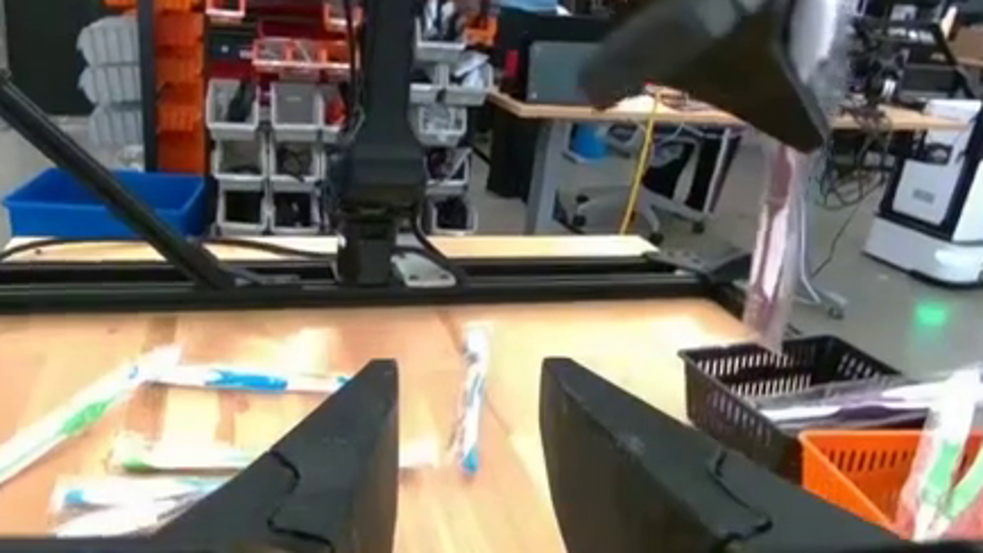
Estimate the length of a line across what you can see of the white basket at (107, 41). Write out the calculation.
Actual size: about 20.4 cm
Opposite edges: (78, 40), (137, 40)
Size in pixels = 137 - 78 = 59 px
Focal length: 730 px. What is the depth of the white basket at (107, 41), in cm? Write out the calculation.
Depth = focal length * actual size / size in pixels = 730 * 20.4 / 59 = 252.4 cm
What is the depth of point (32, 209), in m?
2.172
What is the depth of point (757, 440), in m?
0.477
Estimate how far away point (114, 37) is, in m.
2.487
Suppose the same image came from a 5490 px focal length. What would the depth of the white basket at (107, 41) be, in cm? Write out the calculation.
Depth = focal length * actual size / size in pixels = 5490 * 20.4 / 59 = 1898.2 cm
